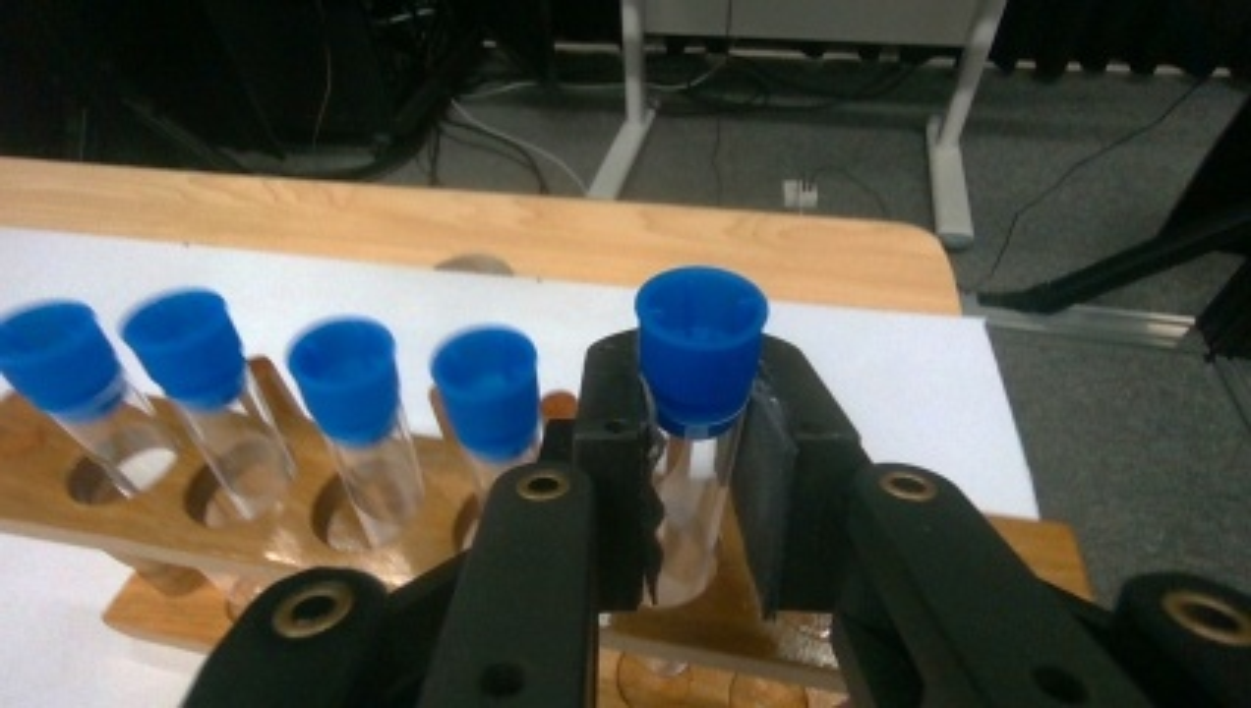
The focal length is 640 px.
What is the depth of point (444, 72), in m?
1.803
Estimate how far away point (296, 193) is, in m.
0.416
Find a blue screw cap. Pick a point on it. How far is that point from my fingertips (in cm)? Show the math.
Where the fingertips would meet: pixel (675, 390), depth: about 11.2 cm
Blue screw cap: pixel (340, 361), depth: about 10.5 cm
Forward = object depth - fingertip depth = 10.5 - 11.2 = -0.7 cm
Right of the fingertips: about -5.5 cm
Down from the fingertips: about -0.5 cm
Total distance = sqrt(forward^2 + right^2 + down^2) = sqrt((-0.7)^2 + (-5.5)^2 + (-0.5)^2) = 5.6 cm
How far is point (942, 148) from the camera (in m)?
1.490
